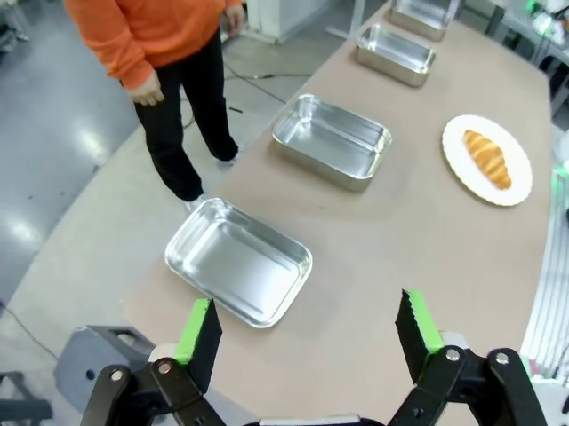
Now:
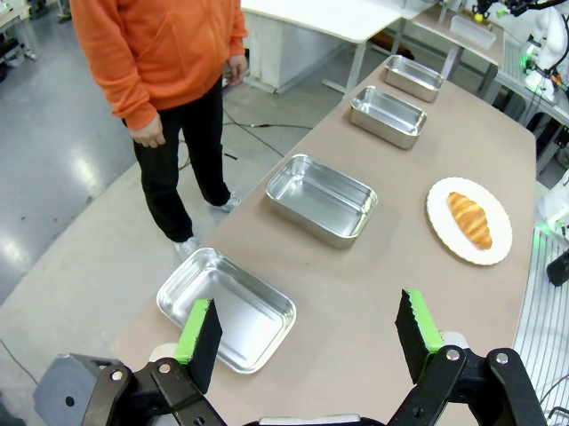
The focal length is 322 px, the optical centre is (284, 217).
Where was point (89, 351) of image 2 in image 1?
[106, 320]
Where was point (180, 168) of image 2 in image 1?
[185, 126]
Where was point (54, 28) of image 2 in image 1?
[44, 7]
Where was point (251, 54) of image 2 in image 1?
[248, 6]
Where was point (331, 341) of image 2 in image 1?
[351, 288]
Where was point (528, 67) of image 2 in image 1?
[535, 10]
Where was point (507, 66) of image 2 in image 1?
[513, 9]
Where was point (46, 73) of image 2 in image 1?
[40, 51]
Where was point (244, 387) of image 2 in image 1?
[262, 342]
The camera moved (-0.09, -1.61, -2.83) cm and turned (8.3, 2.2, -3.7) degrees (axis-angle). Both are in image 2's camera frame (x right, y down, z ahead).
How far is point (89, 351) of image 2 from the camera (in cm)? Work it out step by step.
Match in image 1: (106, 320)
Lens distortion: too large to triangulate
Depth by eye ~ 120.4 cm
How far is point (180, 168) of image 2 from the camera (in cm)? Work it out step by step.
Match in image 1: (185, 126)
Lens distortion: too large to triangulate
Depth by eye ~ 180.2 cm
